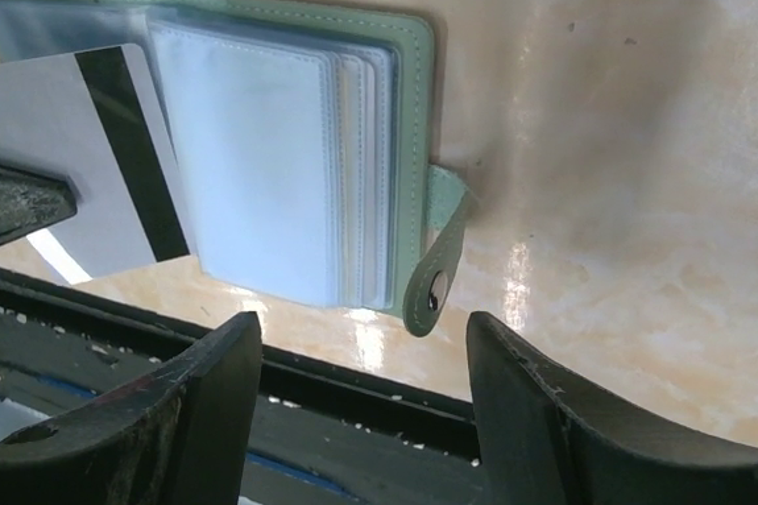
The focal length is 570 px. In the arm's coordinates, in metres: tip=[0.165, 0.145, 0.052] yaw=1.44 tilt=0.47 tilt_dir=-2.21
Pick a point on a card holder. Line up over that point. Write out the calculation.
Card holder: pixel (430, 191)
Where the gripper would land: (416, 239)
Gap right in the picture ~ 0.003 m
Gap up in the picture ~ 0.017 m
Picture right, in the arm's axes = (cos(yaw), sin(yaw)) = (cos(1.44), sin(1.44)) = (0.130, 0.991)
Picture up, in the arm's axes = (-sin(yaw), cos(yaw)) = (-0.991, 0.130)
Move = gap right * picture right + gap up * picture up = 0.003 * (0.130, 0.991) + 0.017 * (-0.991, 0.130) = (-0.016, 0.005) m
New position = tip + move = (0.165, 0.145) + (-0.016, 0.005) = (0.149, 0.150) m
Distance to move = sqrt((-0.016)**2 + 0.005**2) = 0.017 m
Lined up before the move (within 0.02 m)? 0.017 < 0.02, so yes
